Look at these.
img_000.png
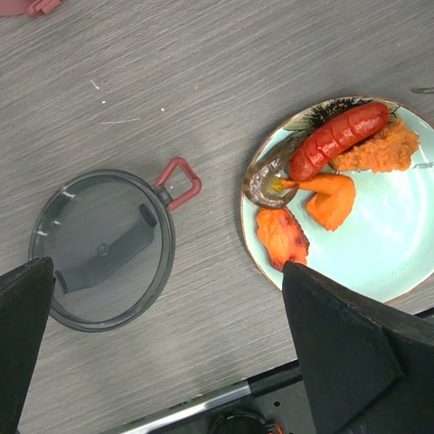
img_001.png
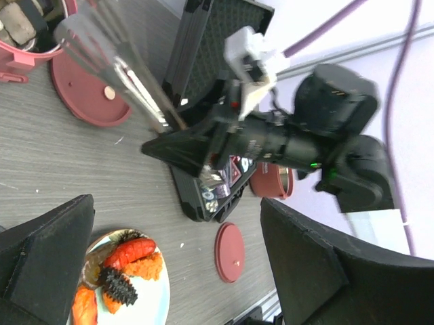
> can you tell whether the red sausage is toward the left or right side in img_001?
Left
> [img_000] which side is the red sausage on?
Right
